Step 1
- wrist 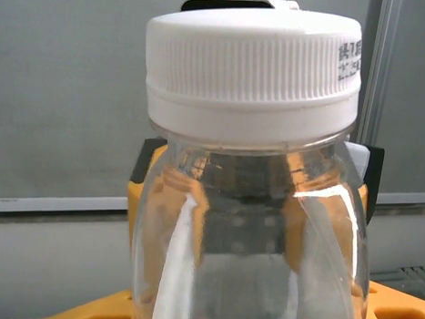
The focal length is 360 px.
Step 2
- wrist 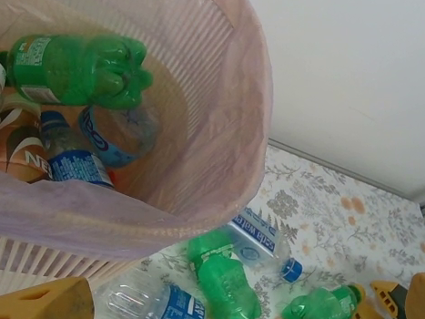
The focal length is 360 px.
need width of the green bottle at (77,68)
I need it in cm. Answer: 5.7 centimeters
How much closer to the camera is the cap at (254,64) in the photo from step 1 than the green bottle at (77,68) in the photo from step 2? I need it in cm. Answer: 22.8 centimeters
